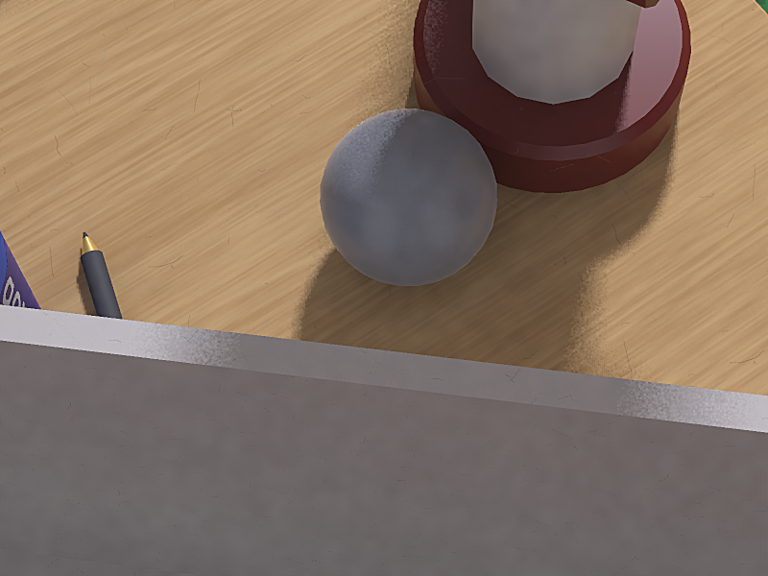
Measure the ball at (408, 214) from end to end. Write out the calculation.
Physical size ≈ 6.5 cm
Edges: (408, 108), (408, 285)
Size in the image = 285 - 108 = 177 px
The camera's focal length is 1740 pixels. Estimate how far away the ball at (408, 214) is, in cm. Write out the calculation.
Distance from the camera = focal length * physical size / size in the image = 1740 * 6.5 / 177 = 63.9 cm
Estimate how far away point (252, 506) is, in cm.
53.6
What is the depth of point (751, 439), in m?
0.421
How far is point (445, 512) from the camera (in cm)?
51.3
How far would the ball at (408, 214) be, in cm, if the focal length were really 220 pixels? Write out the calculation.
Distance from the camera = focal length * physical size / size in the image = 220 * 6.5 / 177 = 8.1 cm
